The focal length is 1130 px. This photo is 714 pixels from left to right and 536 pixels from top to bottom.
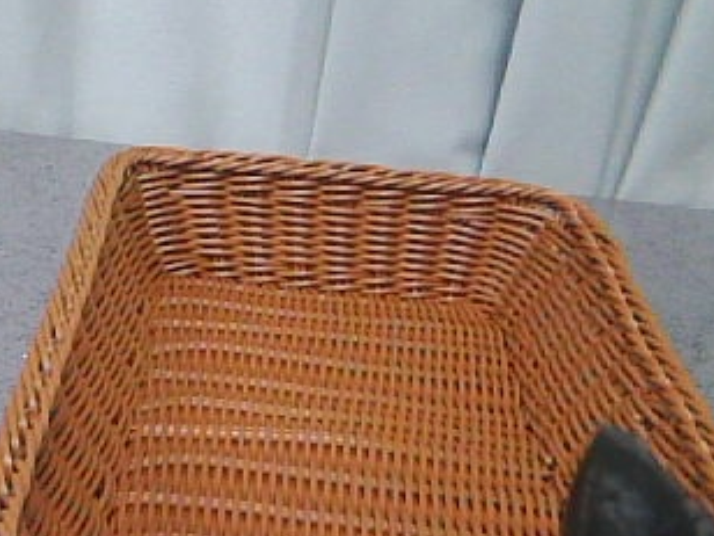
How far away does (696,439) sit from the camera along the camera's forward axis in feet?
1.33

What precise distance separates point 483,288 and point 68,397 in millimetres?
258

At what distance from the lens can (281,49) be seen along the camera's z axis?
0.72 m

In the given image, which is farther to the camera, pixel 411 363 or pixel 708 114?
pixel 708 114

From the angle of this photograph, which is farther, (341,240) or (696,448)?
(341,240)

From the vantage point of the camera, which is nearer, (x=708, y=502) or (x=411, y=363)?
(x=708, y=502)

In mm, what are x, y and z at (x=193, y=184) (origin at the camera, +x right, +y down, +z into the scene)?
(-81, -42, 560)

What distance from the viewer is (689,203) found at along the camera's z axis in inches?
31.53

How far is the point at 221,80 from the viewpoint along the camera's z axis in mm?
733

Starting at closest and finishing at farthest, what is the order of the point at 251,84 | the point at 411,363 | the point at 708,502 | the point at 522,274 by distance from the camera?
the point at 708,502
the point at 411,363
the point at 522,274
the point at 251,84

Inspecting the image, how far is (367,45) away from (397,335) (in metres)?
0.24

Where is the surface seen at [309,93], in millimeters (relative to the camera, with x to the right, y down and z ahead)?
(-31, -112, 737)

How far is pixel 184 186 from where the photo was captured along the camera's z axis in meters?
0.56

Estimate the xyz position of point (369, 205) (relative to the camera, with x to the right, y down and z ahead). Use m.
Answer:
(0.006, -0.031, 0.574)

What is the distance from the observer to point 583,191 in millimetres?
788

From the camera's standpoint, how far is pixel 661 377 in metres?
0.44

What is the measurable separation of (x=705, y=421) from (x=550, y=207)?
0.18m

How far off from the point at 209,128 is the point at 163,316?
0.25 meters

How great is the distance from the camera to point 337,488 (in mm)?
433

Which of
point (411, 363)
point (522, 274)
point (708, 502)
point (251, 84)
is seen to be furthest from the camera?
point (251, 84)

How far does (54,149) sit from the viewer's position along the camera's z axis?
0.71 metres

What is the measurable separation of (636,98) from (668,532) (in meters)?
0.70

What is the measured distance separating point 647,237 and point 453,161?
131mm
